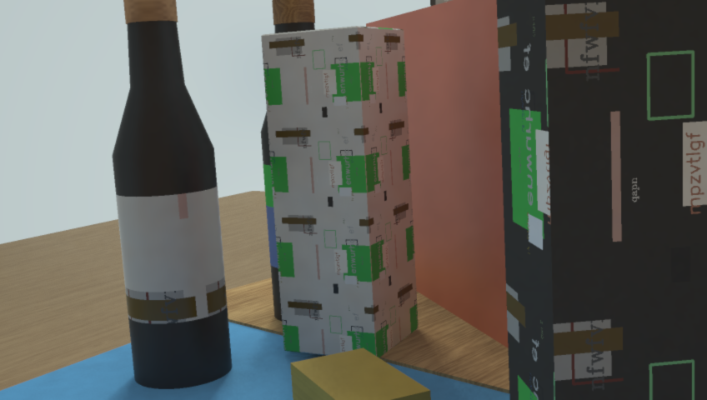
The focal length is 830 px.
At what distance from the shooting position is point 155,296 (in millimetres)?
482

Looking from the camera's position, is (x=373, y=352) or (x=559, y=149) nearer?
(x=559, y=149)

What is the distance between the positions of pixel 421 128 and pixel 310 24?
11.4 centimetres

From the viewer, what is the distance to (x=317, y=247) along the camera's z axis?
0.52m

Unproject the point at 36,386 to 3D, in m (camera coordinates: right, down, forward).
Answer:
(-0.194, 0.114, 0.508)

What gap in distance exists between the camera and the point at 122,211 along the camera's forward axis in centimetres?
48.4

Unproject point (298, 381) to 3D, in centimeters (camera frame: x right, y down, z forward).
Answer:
(-2.9, 9.6, 44.1)

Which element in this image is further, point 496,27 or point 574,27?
point 496,27

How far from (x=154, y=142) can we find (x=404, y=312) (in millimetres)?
198

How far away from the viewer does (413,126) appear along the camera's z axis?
2.109 ft

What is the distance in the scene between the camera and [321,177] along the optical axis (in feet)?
1.67

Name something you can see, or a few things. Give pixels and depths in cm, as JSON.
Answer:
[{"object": "box", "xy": [341, 187], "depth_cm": 50.3}, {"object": "bottle", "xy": [168, 214], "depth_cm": 47.5}]

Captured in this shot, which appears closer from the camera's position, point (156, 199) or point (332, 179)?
point (156, 199)

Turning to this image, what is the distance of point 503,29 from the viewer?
316mm

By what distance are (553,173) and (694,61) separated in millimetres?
59

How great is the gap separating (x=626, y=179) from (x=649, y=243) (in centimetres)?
2.4

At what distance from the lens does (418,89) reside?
62.5cm

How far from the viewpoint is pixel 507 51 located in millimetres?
314
